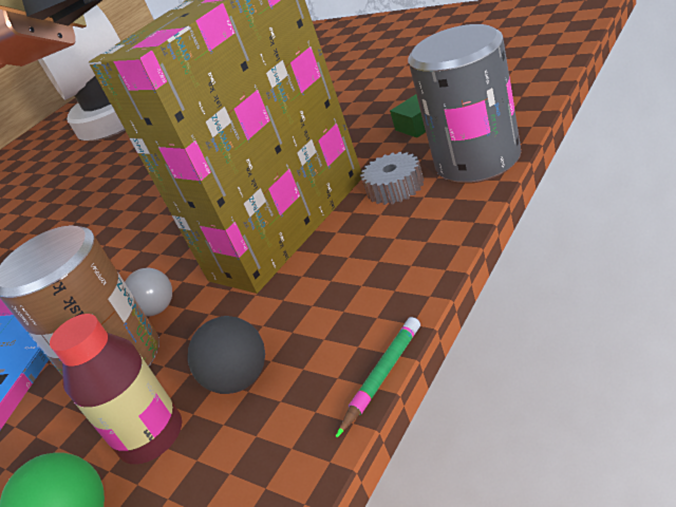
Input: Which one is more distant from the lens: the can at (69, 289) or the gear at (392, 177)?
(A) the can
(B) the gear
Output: B
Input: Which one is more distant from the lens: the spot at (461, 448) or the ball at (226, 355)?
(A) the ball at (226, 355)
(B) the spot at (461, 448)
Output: B
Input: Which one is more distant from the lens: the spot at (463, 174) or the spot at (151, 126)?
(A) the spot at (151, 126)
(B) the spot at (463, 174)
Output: B
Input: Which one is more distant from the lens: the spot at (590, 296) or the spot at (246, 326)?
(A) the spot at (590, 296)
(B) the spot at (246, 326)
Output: A
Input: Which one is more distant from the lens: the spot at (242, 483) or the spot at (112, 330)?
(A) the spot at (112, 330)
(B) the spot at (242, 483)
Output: A
